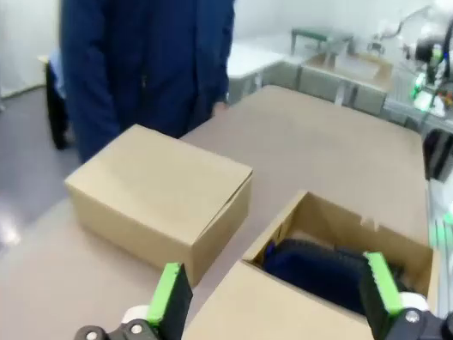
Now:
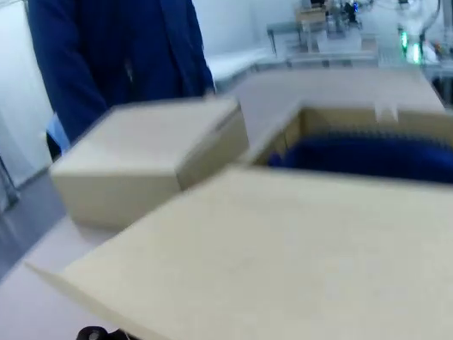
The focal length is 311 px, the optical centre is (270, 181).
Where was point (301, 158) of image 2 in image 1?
[291, 266]
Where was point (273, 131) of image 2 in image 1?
[275, 224]
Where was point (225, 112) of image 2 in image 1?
[239, 180]
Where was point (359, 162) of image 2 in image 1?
[332, 282]
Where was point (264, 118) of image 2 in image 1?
[266, 158]
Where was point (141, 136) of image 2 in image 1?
[161, 182]
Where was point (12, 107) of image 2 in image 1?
[22, 22]
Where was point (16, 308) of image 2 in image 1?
[25, 304]
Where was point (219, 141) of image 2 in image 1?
[228, 209]
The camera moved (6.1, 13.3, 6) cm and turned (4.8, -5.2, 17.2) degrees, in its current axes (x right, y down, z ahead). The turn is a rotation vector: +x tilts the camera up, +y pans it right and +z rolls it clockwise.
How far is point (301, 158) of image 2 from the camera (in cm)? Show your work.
In image 1: (291, 266)
Lens distortion: small
Corrected for the turn = (291, 266) rotated by (-4.8, 5.2, -17.2) degrees = (349, 281)
Parallax in y = 281 − 158 = 123 px
Pixels from centre = 281 − 181 = 100 px
Depth = (focal length × move down − pixels from centre × move ahead) ÷ parallax = (311 × 13.3 − 100 × 6) ÷ 123 = (4136.3 − 600) ÷ 123 = 3536.3 ÷ 123 = 28.8 cm
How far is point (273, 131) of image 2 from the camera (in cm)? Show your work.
In image 1: (275, 224)
Lens distortion: small
Corrected for the turn = (275, 224) rotated by (-4.8, 5.2, -17.2) degrees = (320, 243)
Parallax in y = 243 − 131 = 112 px
Pixels from centre = 243 − 181 = 62 px
Depth = (focal length × move down − pixels from centre × move ahead) ÷ parallax = (311 × 13.3 − 62 × 6) ÷ 112 = (4136.3 − 372) ÷ 112 = 3764.3 ÷ 112 = 33.6 cm
